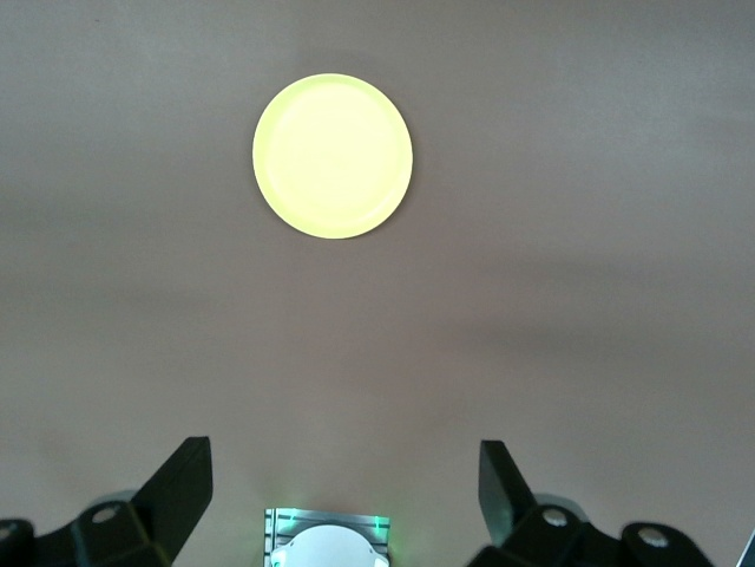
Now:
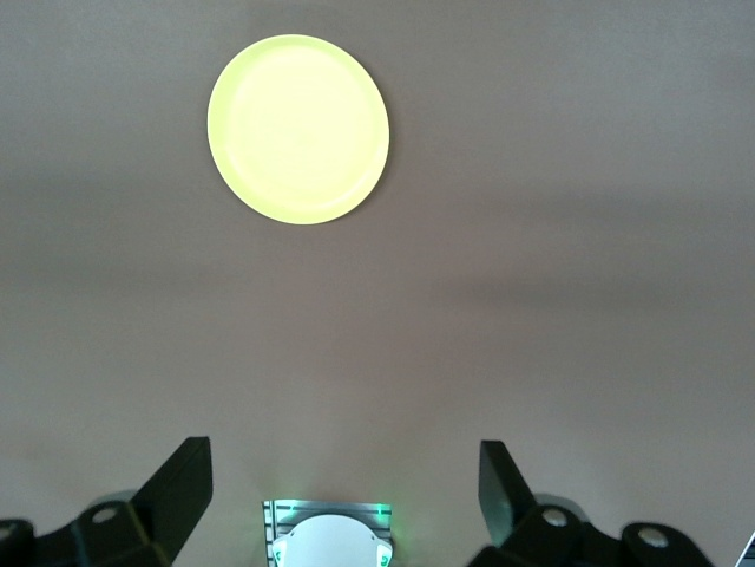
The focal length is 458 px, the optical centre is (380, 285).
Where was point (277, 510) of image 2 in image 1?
[278, 520]
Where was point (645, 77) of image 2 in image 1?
[634, 127]
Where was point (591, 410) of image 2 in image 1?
[584, 429]
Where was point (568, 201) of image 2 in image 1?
[566, 231]
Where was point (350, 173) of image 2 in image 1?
[375, 195]
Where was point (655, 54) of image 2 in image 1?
[642, 109]
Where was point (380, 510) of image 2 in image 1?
[378, 524]
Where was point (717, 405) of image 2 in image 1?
[701, 430]
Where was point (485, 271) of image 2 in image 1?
[490, 290]
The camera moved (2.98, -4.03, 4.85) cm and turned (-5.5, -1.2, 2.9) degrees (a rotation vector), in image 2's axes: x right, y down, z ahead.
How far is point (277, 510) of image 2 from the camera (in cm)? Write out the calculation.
Match in image 1: (278, 520)
Lens distortion: small
Without the rotation = (278, 520) rotated by (5.5, 1.2, -2.9) degrees = (303, 470)
Shift in y = 470 - 510 = -40 px
Pixels from centre = 470 - 285 = 185 px
Depth = (focal length * move down - pixels from centre * move ahead) / shift = (458 * (-4.03) - 185 * 4.85) / (-40) = (-1845.74 - 897.25) / (-40) = -2742.99 / (-40) = 68.6 cm
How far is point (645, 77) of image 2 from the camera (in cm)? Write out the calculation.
Match in image 1: (634, 127)
Lens distortion: small
Without the rotation = (634, 127) rotated by (5.5, 1.2, -2.9) degrees = (647, 60)
Shift in y = 60 - 77 = -17 px
Pixels from centre = 60 - 285 = -225 px
Depth = (focal length * move down - pixels from centre * move ahead) / shift = (458 * (-4.03) - (-225) * 4.85) / (-17) = (-1845.74 - (-1091.25)) / (-17) = -754.49 / (-17) = 44.4 cm
